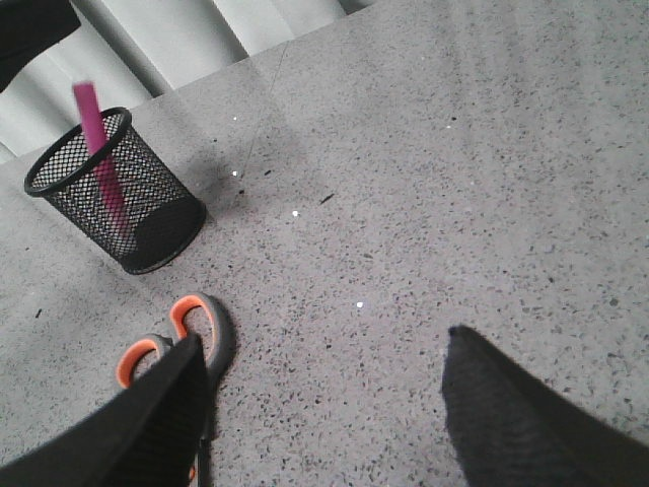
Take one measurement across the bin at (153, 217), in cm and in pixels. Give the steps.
Physical span ≈ 13.3 cm
Edge pixels: (64, 134), (166, 263)
Span in the image = √((166 - 64)² + (263 - 134)²) = 164 px
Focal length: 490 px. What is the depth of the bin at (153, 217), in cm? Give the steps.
Depth = focal length × physical span / span in the image = 490 × 13.3 / 164 = 39.7 cm
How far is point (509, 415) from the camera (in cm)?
7.9
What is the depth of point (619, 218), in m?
0.231
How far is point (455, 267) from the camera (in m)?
0.254
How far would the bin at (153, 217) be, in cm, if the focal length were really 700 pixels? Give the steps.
Depth = focal length × physical span / span in the image = 700 × 13.3 / 164 = 56.8 cm
